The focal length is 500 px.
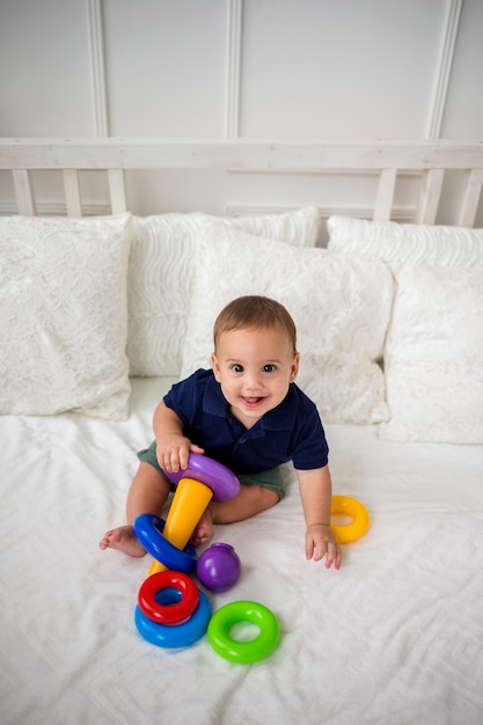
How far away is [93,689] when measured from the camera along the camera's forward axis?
739mm

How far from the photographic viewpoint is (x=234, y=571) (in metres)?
0.91

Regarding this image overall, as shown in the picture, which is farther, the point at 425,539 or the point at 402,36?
the point at 402,36

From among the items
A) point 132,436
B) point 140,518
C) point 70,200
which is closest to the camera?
point 140,518

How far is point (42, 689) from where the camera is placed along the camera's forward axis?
0.74 meters

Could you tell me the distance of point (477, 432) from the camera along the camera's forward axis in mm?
1315

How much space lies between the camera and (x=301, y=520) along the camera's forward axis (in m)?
1.09

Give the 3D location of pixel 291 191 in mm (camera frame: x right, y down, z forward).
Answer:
(172, -590, 1713)

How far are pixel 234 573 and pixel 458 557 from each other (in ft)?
1.51

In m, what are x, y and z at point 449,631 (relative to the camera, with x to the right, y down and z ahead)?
(0.36, 0.46, 0.85)

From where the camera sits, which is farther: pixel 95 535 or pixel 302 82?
pixel 302 82

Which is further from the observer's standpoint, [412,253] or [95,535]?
[412,253]

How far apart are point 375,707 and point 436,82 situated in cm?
166

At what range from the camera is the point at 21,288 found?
129 centimetres

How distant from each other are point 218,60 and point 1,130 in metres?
0.75

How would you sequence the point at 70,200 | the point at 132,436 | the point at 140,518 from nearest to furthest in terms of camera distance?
the point at 140,518
the point at 132,436
the point at 70,200

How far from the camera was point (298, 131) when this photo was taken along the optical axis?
1.63 m

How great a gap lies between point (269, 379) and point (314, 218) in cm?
77

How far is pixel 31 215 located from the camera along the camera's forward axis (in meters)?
1.57

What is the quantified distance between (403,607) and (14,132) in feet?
5.79

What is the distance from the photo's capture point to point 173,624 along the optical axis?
2.66 ft

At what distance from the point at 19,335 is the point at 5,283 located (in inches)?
5.5

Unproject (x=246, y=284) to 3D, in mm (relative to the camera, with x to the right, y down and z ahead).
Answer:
(13, -214, 1361)
